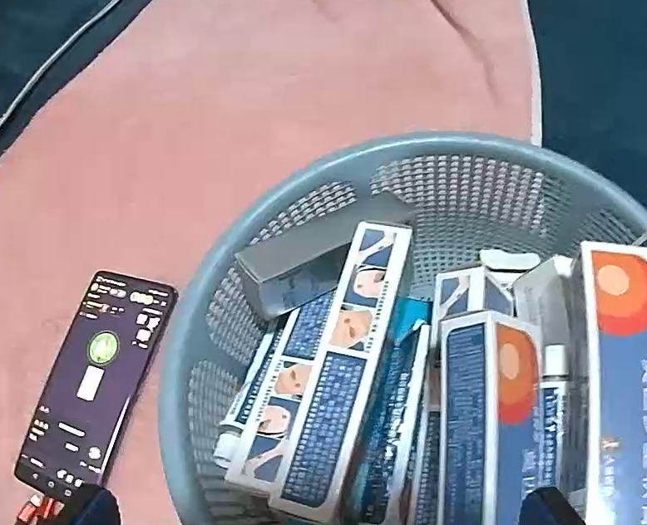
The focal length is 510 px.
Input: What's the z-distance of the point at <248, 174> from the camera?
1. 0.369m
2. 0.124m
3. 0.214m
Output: 1. 0.369m
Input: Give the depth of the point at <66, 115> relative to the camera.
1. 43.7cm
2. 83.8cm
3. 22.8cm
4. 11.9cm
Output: 1. 43.7cm
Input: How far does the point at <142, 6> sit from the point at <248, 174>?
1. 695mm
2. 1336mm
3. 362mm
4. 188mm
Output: 3. 362mm
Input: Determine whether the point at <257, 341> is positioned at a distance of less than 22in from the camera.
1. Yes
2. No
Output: 1. Yes
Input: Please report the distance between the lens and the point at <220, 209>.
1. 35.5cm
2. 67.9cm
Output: 1. 35.5cm
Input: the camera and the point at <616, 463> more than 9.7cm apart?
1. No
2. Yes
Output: 2. Yes
